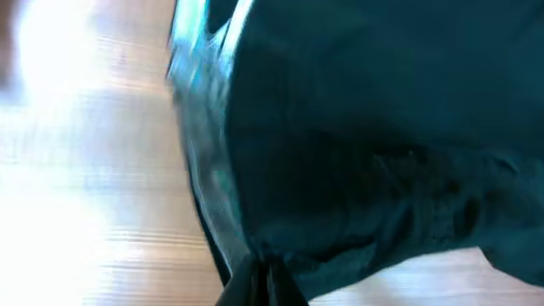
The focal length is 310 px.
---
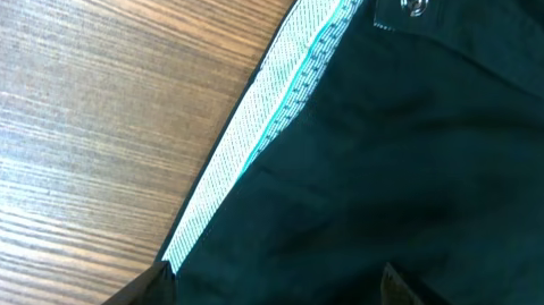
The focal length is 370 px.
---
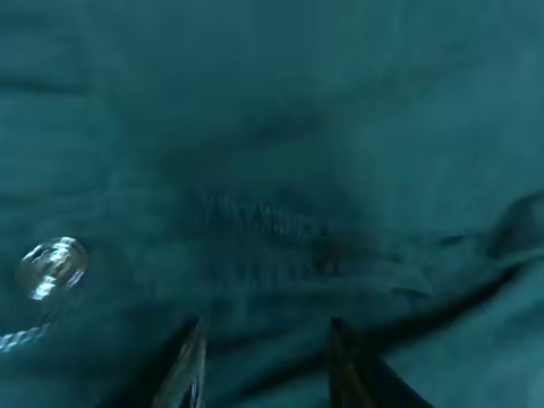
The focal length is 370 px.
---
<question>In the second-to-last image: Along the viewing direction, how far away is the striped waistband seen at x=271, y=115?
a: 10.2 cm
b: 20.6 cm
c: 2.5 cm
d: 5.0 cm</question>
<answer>b</answer>
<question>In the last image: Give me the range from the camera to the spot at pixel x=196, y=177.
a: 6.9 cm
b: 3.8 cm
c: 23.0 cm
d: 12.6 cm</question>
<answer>d</answer>
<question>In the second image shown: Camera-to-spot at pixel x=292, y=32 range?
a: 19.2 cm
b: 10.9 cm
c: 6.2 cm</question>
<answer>a</answer>
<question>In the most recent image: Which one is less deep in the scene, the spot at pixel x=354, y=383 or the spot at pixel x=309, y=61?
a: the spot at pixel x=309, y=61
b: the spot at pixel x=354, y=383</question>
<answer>b</answer>
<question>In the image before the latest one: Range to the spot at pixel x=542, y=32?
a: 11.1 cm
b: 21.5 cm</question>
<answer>b</answer>
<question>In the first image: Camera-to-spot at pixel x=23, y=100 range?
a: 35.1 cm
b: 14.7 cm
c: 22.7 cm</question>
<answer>c</answer>
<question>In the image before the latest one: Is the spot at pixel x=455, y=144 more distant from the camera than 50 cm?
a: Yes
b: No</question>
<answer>b</answer>
